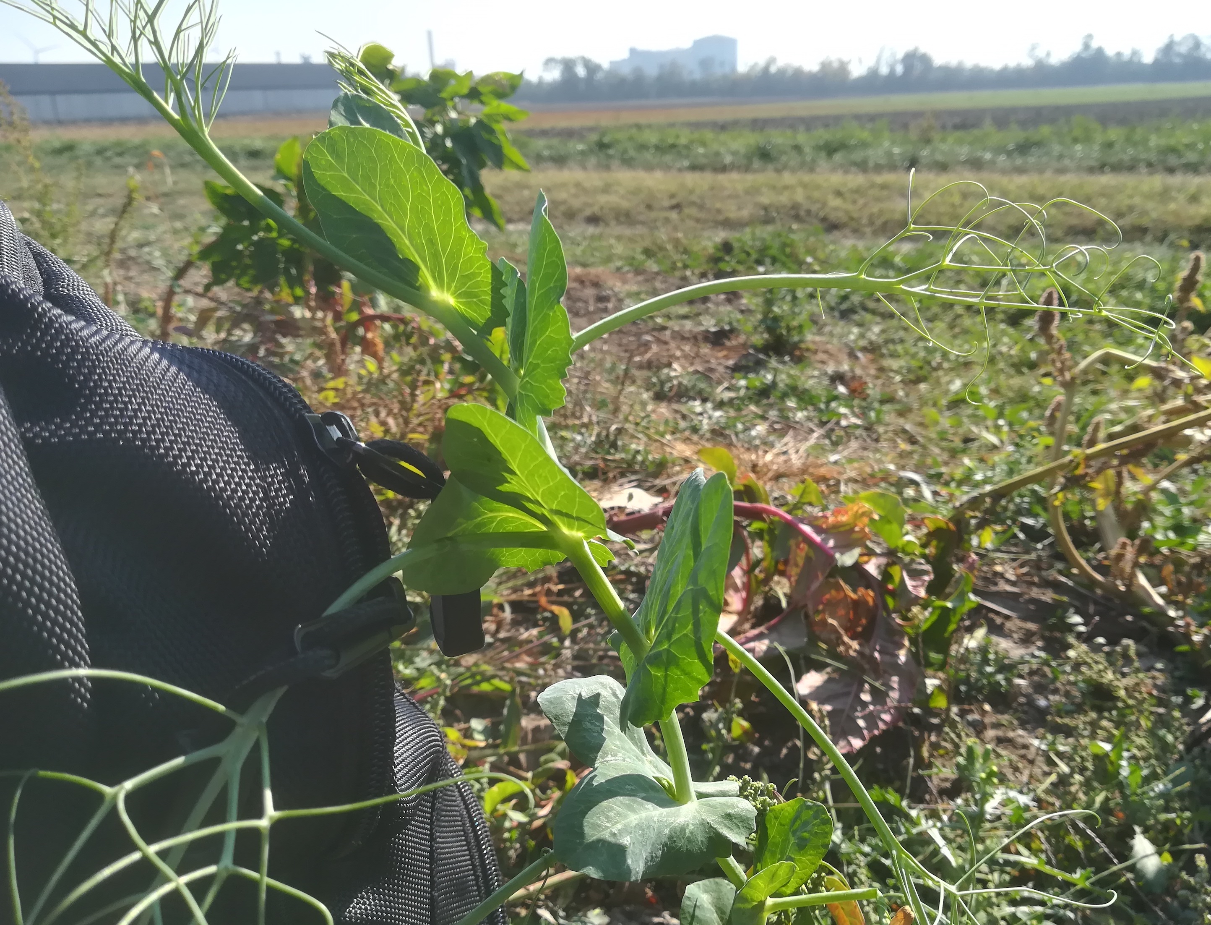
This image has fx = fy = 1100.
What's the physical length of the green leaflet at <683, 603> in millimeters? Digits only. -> 56
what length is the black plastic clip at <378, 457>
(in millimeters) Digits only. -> 39
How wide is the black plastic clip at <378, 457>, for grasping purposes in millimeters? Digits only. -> 11
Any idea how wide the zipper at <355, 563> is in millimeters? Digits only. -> 12
